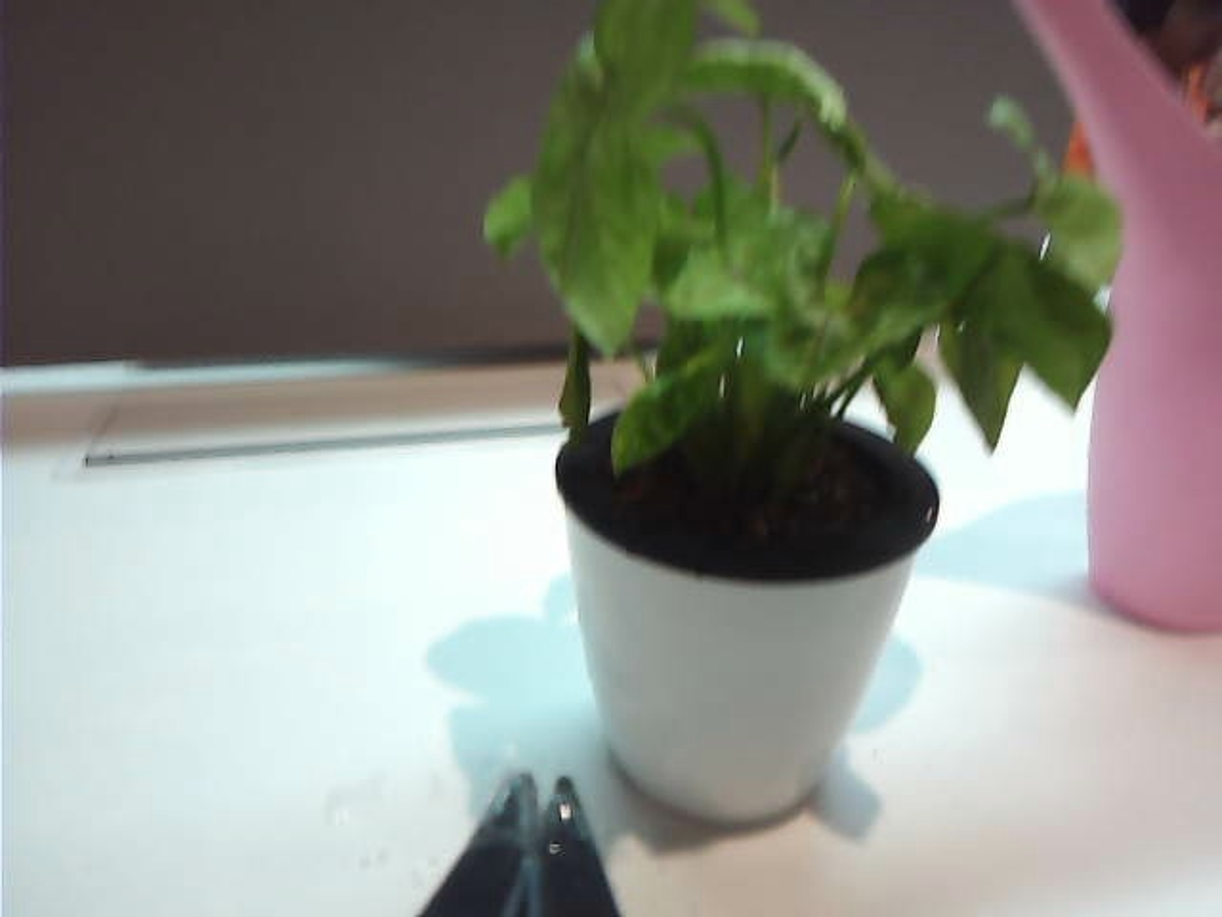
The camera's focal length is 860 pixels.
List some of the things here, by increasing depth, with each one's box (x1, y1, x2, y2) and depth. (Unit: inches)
white potted plant: [485, 0, 1119, 823], 7.5 in
pink watering can: [1014, 0, 1222, 630], 16.2 in

